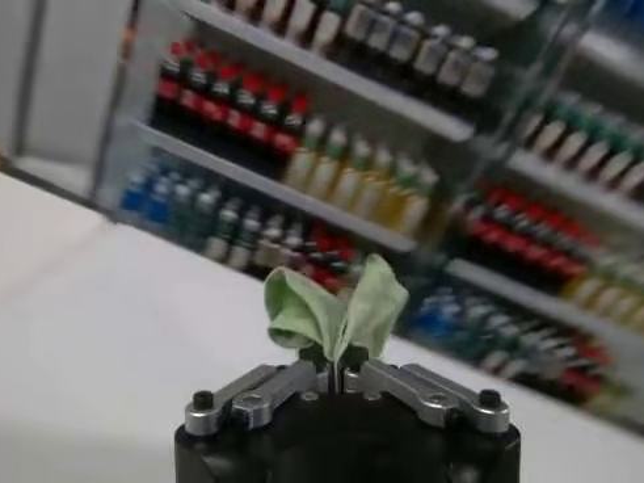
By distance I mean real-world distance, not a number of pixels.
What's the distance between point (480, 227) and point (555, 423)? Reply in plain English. Point (480, 227) and point (555, 423) sit about 0.8 m from each other.
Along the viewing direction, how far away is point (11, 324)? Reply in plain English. Along the camera's viewing axis, point (11, 324) is 0.4 m out.
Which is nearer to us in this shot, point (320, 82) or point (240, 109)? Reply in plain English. Measured from the camera, the closer of point (320, 82) and point (240, 109) is point (240, 109).
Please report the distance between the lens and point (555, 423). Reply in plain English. The distance from the camera to point (555, 423) is 0.6 m.
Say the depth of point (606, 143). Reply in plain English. The z-distance from the camera to point (606, 143) is 1.3 m.
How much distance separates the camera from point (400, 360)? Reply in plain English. The distance between the camera and point (400, 360) comes out to 0.6 m.
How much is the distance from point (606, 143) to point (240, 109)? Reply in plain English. Point (240, 109) lies at a distance from point (606, 143) of about 1.1 m.
